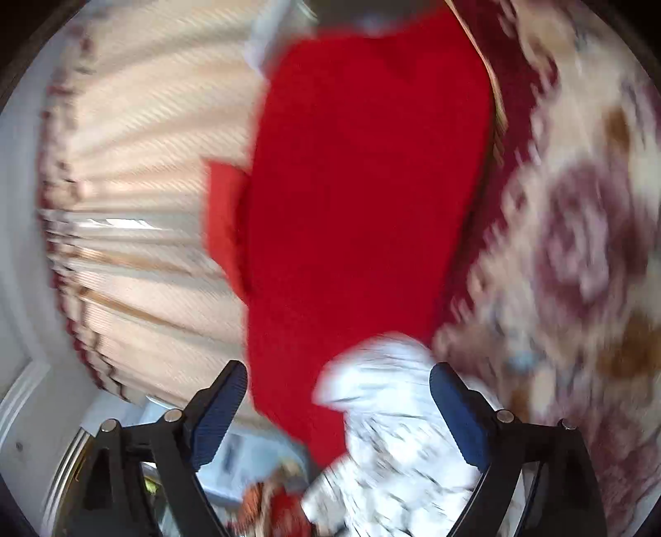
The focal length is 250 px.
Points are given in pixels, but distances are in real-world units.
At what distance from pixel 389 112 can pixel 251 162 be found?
352 millimetres

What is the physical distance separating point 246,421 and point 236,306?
0.86 meters

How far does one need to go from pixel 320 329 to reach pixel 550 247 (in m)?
0.51

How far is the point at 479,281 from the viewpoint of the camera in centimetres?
28.1

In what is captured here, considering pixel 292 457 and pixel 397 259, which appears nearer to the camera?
pixel 397 259

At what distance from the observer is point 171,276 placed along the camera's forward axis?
95.6 cm

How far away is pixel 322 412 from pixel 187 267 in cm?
79.7

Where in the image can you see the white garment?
[393,413]

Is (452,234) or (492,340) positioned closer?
(492,340)

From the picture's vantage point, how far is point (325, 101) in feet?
1.26

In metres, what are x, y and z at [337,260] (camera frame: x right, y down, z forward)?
(0.004, -0.059, 0.503)

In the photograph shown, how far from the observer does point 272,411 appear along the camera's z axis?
958 millimetres

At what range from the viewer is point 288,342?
69.8cm

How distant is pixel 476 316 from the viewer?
0.906 ft

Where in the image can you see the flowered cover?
(578, 247)

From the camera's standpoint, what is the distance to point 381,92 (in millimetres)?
325

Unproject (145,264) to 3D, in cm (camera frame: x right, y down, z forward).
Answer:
(-86.8, -11.5, 92.5)

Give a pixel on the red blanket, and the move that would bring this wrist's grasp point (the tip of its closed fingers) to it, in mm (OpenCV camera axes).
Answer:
(364,165), offset (48, -248, 263)

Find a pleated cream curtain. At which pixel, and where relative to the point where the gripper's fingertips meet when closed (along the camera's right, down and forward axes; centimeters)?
(144, 165), offset (-77.8, -54.7, 59.7)

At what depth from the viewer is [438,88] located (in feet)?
0.89

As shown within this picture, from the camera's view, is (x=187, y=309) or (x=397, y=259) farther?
(x=187, y=309)
